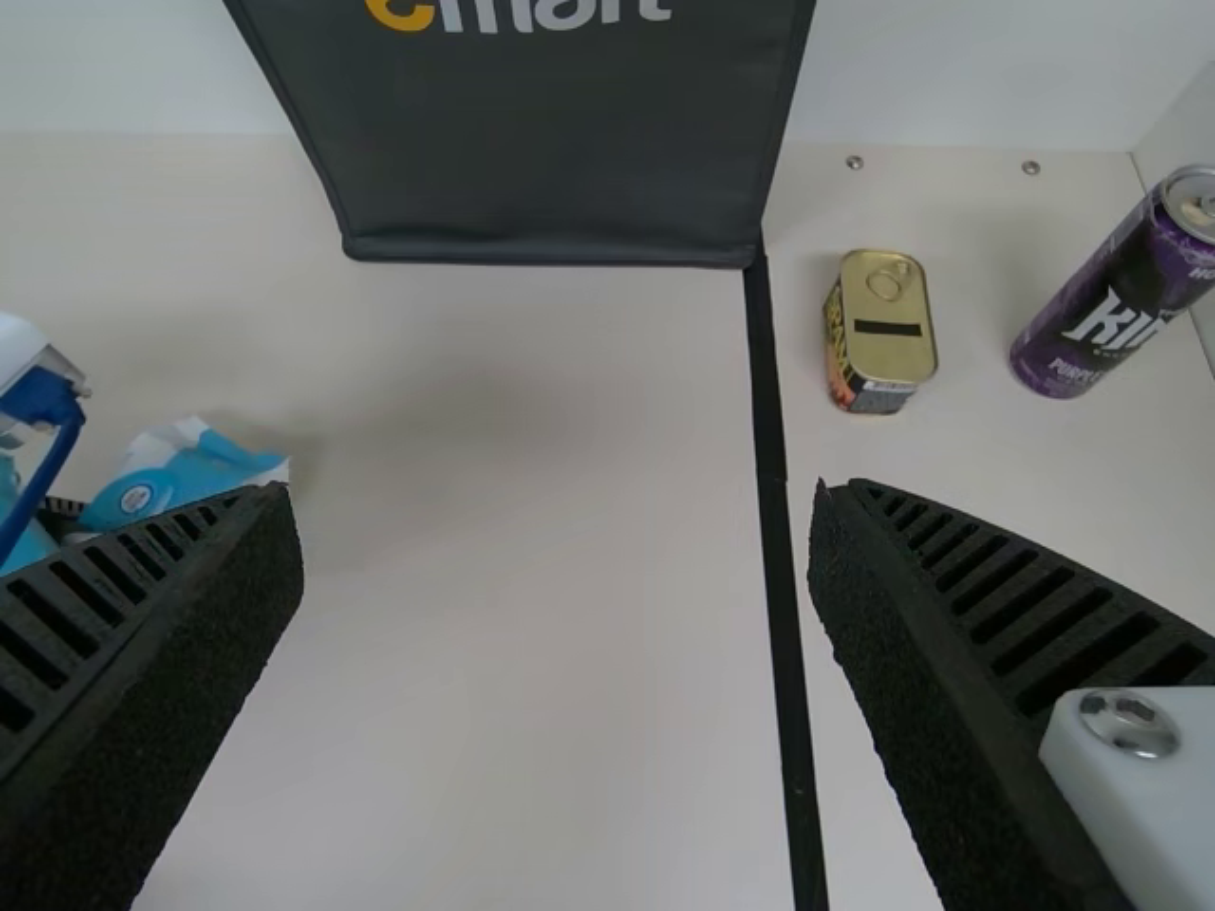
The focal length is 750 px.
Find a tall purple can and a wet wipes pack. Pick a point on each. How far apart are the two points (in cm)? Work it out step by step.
Tall purple can: pixel (1141, 279), depth: about 39.7 cm
Wet wipes pack: pixel (162, 460), depth: about 43.4 cm
Difference across the image: about 55.8 cm
Depth difference = 43.4 - 39.7 = 3.7 cm
Straight-line distance = sqrt(difference across the image^2 + depth difference^2) = sqrt(55.8^2 + 3.7^2) = 55.9 cm
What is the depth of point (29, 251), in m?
0.54
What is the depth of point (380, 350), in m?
0.51
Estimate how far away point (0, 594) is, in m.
0.08
